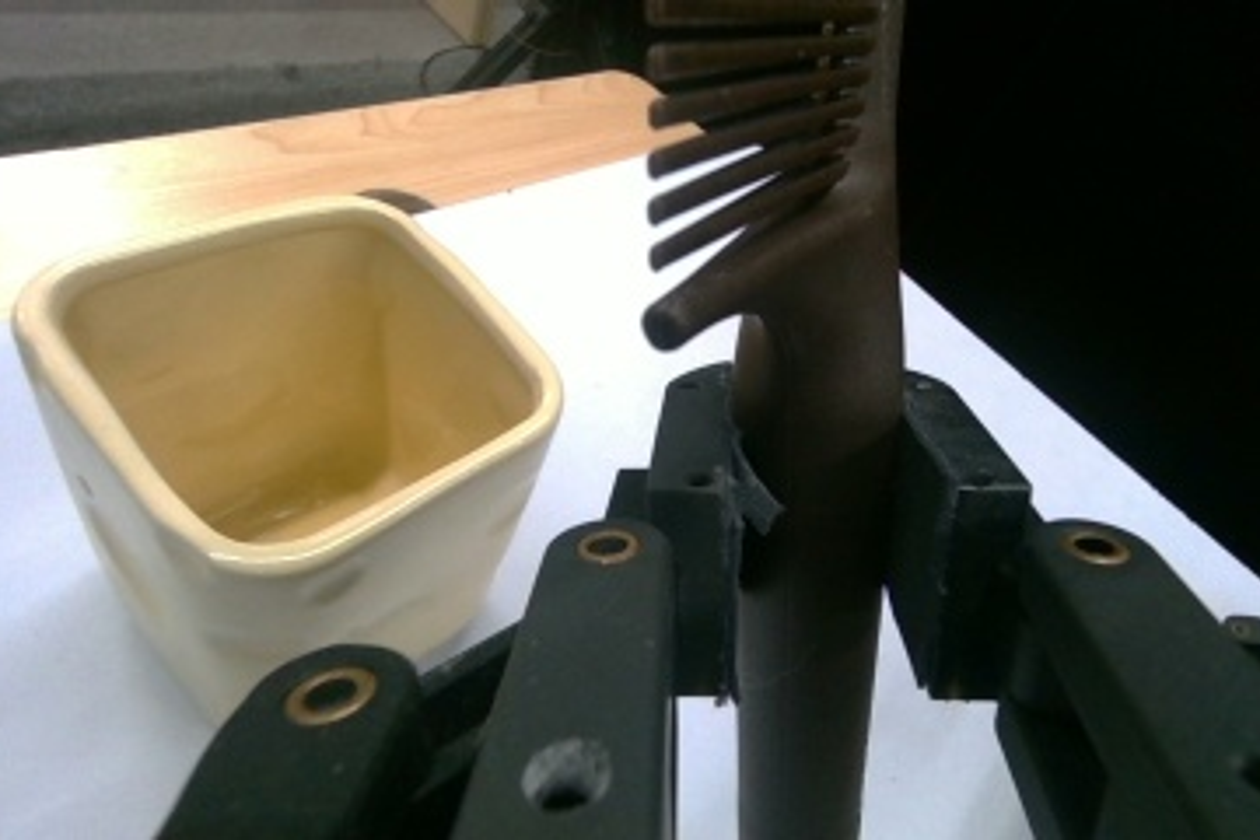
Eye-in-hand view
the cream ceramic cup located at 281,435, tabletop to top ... 4.4 inches
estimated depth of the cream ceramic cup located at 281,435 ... 8.8 inches
